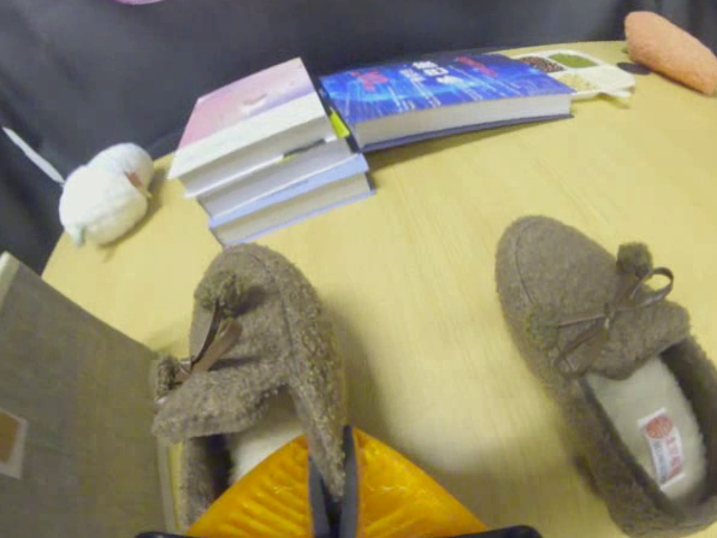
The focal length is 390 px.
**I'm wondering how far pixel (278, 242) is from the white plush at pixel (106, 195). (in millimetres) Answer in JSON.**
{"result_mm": 260}

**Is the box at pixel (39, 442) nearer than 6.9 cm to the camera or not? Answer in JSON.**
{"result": false}

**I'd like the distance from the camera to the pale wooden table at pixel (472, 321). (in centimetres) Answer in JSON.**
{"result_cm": 25.6}

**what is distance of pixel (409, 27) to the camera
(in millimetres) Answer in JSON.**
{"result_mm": 606}

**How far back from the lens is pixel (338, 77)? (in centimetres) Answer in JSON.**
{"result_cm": 44.9}

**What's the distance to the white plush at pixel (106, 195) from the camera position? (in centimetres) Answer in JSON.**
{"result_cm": 42.2}

